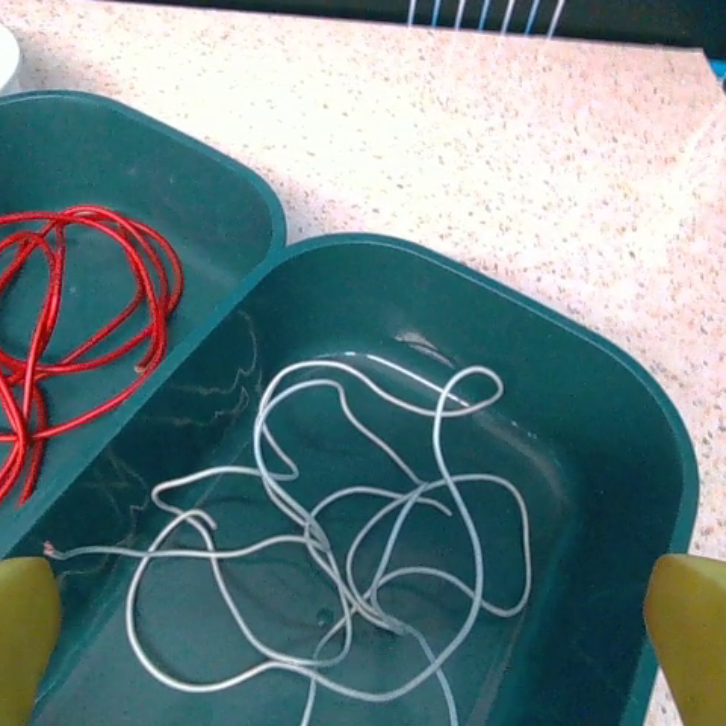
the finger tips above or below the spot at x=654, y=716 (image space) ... above
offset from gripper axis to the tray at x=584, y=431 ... 3.6 inches right; 2.0 inches down
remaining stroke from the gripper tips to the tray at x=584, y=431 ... 5.0 inches
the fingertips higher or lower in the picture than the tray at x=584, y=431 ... lower
